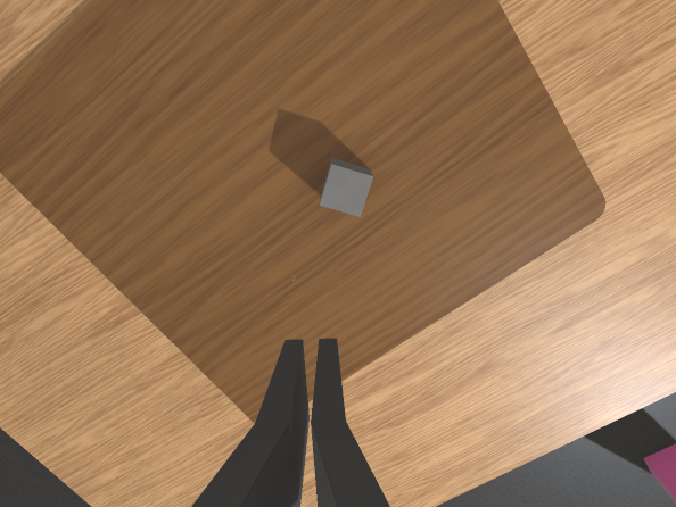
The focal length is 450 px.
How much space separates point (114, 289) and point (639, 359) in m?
0.486

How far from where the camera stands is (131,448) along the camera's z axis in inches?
17.81

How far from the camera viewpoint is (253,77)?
33.2cm

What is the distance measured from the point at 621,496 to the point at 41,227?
5.653 ft

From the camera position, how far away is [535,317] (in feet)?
1.324

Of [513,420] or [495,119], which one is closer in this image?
[495,119]

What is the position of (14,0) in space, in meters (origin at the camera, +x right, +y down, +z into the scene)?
(-0.226, -0.177, 0.318)

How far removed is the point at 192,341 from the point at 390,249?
0.648 ft

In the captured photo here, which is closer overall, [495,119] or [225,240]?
[495,119]

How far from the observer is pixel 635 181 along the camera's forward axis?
362 mm

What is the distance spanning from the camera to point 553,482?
1.374 meters

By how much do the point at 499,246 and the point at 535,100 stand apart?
0.117 m

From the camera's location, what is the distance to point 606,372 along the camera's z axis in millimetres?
424

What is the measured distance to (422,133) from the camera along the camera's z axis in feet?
1.135

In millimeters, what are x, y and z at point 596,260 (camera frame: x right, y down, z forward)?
(225, 6, 385)

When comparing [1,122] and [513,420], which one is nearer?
[1,122]

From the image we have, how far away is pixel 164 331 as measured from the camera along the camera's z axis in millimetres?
404
